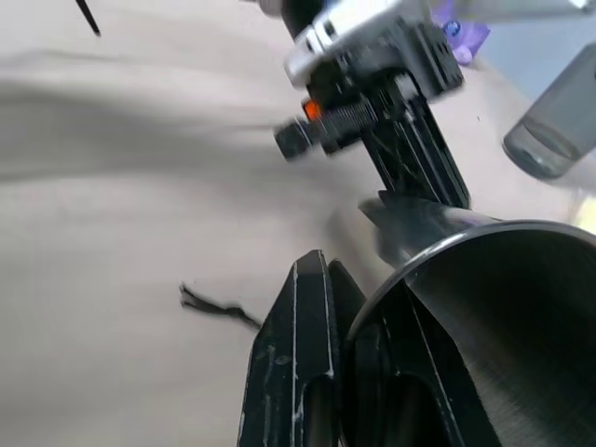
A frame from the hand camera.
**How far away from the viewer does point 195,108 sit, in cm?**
Roughly 27.8 cm

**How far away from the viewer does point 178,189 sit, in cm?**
Roughly 22.0 cm

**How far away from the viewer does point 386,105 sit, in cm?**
Roughly 16.2 cm

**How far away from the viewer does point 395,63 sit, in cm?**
Roughly 15.6 cm

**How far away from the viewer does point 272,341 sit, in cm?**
Roughly 6.4 cm

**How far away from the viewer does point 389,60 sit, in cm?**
Roughly 15.6 cm

